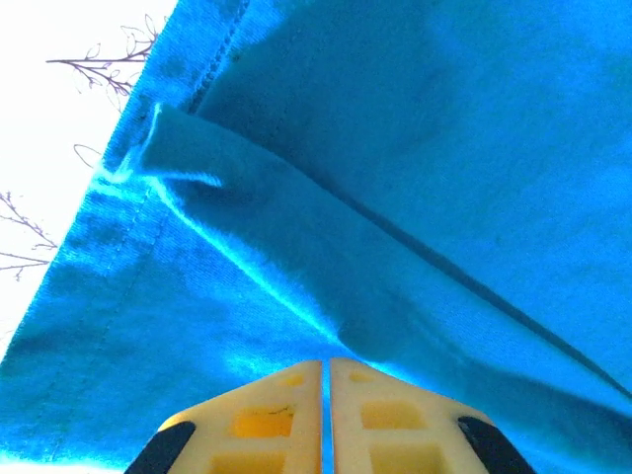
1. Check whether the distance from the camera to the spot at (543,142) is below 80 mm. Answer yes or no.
No.
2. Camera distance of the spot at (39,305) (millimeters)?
94 mm.
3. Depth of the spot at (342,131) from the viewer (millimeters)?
103 mm.
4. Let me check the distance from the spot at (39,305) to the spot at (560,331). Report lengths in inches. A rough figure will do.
7 in.
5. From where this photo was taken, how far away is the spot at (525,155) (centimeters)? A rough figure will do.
12 cm.
